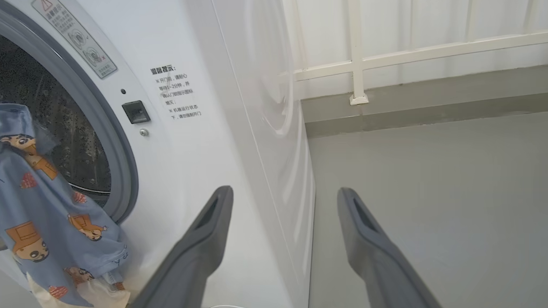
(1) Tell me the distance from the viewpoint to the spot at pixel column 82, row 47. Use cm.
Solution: Somewhere near 22.0 centimetres.
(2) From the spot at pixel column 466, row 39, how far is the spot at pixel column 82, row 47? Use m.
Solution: Straight line: 0.984 metres.
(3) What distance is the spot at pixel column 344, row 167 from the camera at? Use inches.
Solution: Its depth is about 30.6 inches.
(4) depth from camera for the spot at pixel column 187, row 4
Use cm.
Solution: It's about 17.4 centimetres away.
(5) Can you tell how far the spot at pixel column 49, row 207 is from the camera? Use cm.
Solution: About 31.1 centimetres.
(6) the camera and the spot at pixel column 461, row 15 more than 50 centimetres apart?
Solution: yes
